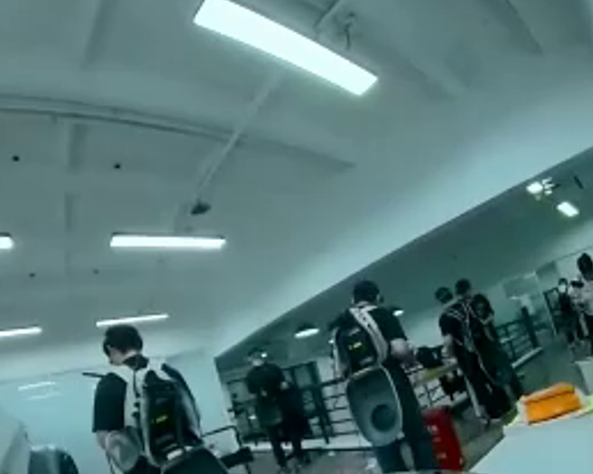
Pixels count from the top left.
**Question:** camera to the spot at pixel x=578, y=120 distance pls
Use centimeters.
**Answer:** That's 198.8 cm.

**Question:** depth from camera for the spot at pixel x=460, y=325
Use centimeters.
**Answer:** Approximately 296.8 cm.

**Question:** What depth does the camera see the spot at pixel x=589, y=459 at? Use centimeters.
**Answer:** It's about 36.4 cm away.

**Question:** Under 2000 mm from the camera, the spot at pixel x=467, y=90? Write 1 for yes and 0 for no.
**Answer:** 0

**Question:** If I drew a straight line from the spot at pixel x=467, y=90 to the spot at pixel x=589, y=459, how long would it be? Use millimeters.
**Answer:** Straight line: 3197 mm.

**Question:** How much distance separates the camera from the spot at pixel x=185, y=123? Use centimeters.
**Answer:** The camera is 301.2 cm from the spot at pixel x=185, y=123.

